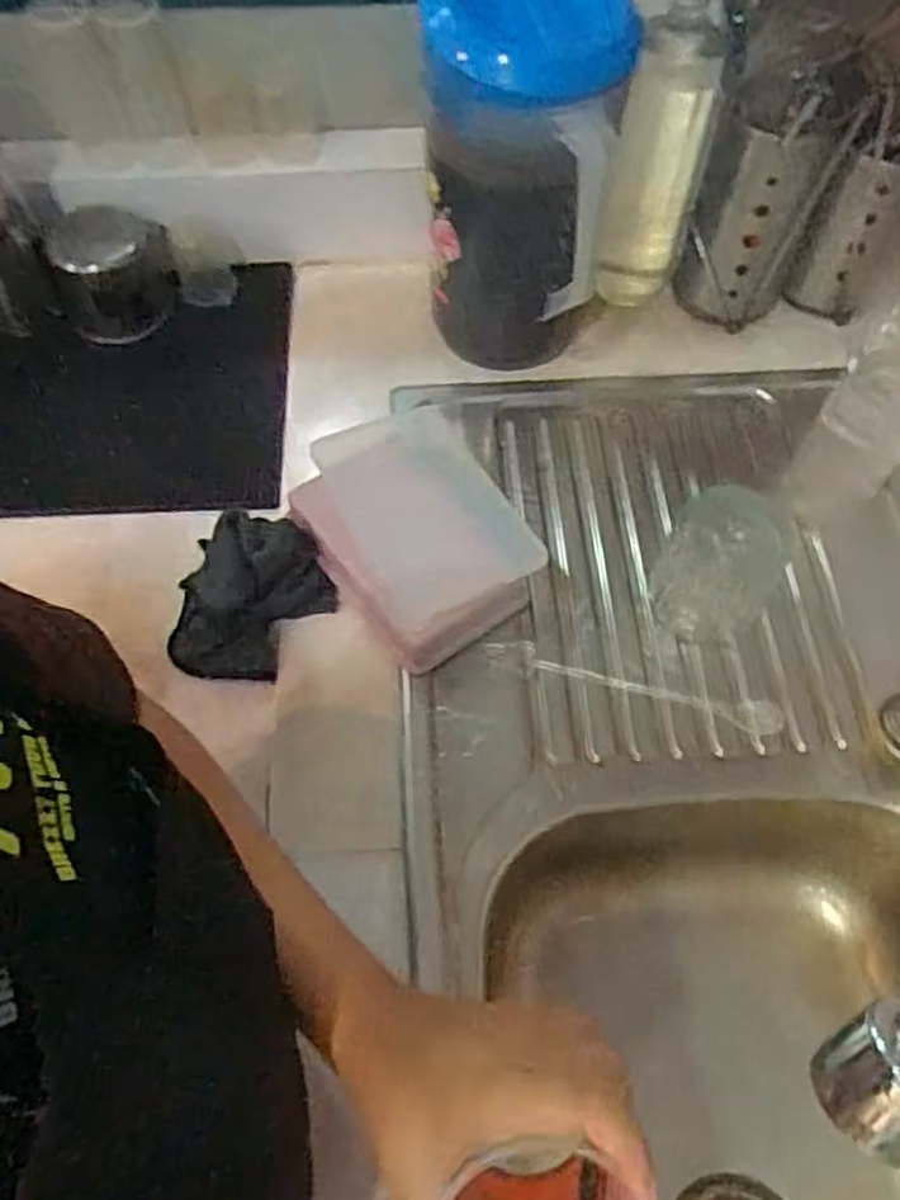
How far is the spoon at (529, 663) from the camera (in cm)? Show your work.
Opposite edges: (485, 651), (784, 725)
True size across the line of sight ≈ 22.7 cm
Apparent size = sqrt((784 - 485)^2 + (725 - 651)^2) = 308 px
Focal length ≈ 870 px
Depth = focal length * true size / apparent size = 870 * 22.7 / 308 = 64.1 cm
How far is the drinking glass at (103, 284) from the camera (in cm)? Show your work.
Opposite edges: (111, 206), (111, 346)
True size across the line of sight ≈ 13.6 cm
Apparent size = 346 - 206 = 140 px
Depth = focal length * true size / apparent size = 870 * 13.6 / 140 = 84.5 cm
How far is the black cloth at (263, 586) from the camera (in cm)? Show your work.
Opposite edges: (244, 511), (244, 681)
True size across the line of sight ≈ 13.0 cm
Apparent size = 681 - 511 = 170 px
Depth = focal length * true size / apparent size = 870 * 13.0 / 170 = 66.5 cm
